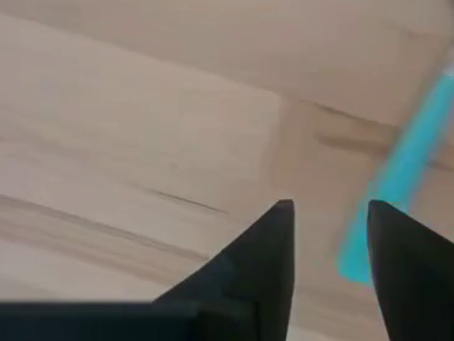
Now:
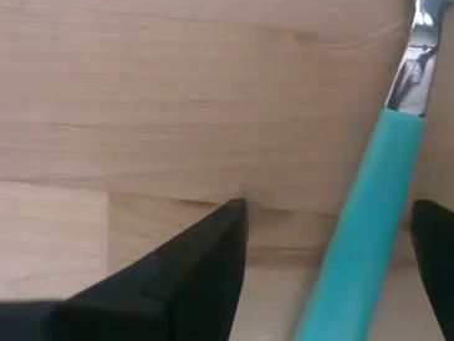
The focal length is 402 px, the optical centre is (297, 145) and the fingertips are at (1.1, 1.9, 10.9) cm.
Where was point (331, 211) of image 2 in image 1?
[397, 126]
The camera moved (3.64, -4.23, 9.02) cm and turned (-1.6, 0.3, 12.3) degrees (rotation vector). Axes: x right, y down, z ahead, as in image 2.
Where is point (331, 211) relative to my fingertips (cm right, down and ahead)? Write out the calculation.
In image 1: (397, 126)
Lens distortion: small
With the camera's turn undone = (397, 126) rotated by (1.6, -0.3, -12.3) degrees = (387, 94)
Disparity in y = 94 - 211 = -117 px
Pixels from centre = 94 - 145 = -51 px
Depth = (focal length · move down - pixels from centre · move ahead) / disparity = (402 · (-4.23) - (-51) · 9.02) / (-117) = (-1700.46 - (-460.02)) / (-117) = -1240.44 / (-117) = 10.6 cm
Right of the camera = (x - centre x) · depth / focal length = (331 - 297) · 10.6 / 402 = 0.9 cm
Down from the camera = (y - centre y) · depth / focal length = (211 - 145) · 10.6 / 402 = 1.7 cm
Offset = (right, down, depth) - fingertips = (0.9, 1.7, 10.6) - (1.1, 1.9, 10.9) = (-0.2, -0.2, -0.3) cm
Between the fingers? yes
